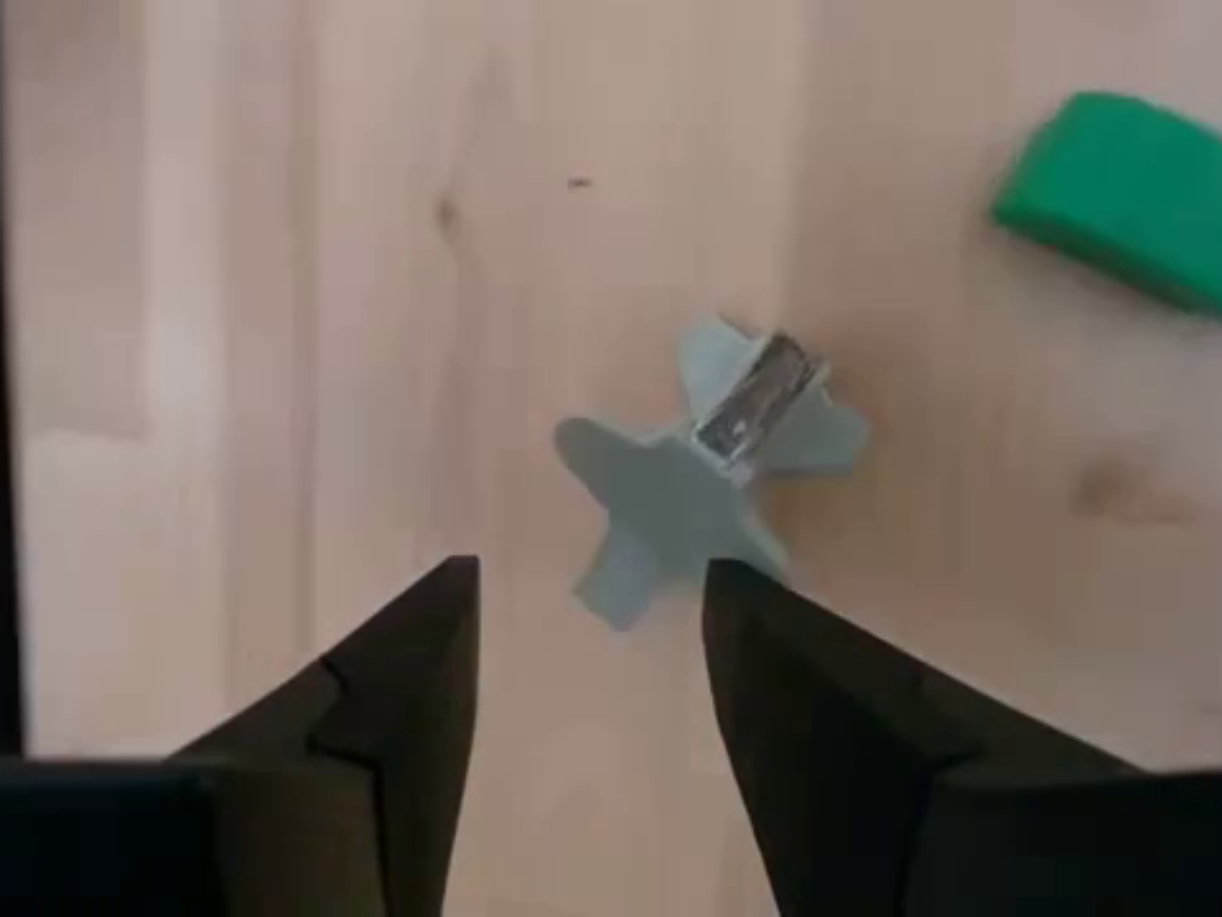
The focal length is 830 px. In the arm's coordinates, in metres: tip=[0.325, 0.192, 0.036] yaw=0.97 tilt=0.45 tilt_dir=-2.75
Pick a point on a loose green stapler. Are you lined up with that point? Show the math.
Loose green stapler: pixel (1164, 174)
Where the gripper would land: (667, 539)
Gap right in the picture ≈ 0.065 m
Gap up in the picture ≈ 0.054 m
Picture right, in the arm's axes = (cos(yaw), sin(yaw)) = (cos(0.97), sin(0.97)) = (0.565, 0.825)
Picture up, in the arm's axes = (-sin(yaw), cos(yaw)) = (-0.825, 0.565)
Move = gap right * picture right + gap up * picture up = 0.065 * (0.565, 0.825) + 0.054 * (-0.825, 0.565) = (-0.008, 0.084) m
Target = tip + move = (0.325, 0.192) + (-0.008, 0.084) = (0.317, 0.276) m
Length of the move = sqrt((-0.008)^2 + 0.084^2) = 0.084 m
Lined up (within 0.02 m)? 0.084 >= 0.02, so no
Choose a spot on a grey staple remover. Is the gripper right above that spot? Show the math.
Grey staple remover: pixel (706, 472)
Where the gripper would land: (667, 539)
Gap right in the picture ≈ 0.007 m
Gap up in the picture ≈ 0.012 m
Picture right, in the arm's axes = (cos(yaw), sin(yaw)) = (cos(0.97), sin(0.97)) = (0.565, 0.825)
Picture up, in the arm's axes = (-sin(yaw), cos(yaw)) = (-0.825, 0.565)
Move = gap right * picture right + gap up * picture up = 0.007 * (0.565, 0.825) + 0.012 * (-0.825, 0.565) = (-0.006, 0.013) m
Target = tip + move = (0.325, 0.192) + (-0.006, 0.013) = (0.319, 0.205) m
Length of the move = sqrt((-0.006)^2 + 0.013^2) = 0.014 m
Lined up (within 0.02 m)? 0.014 < 0.02, so yes
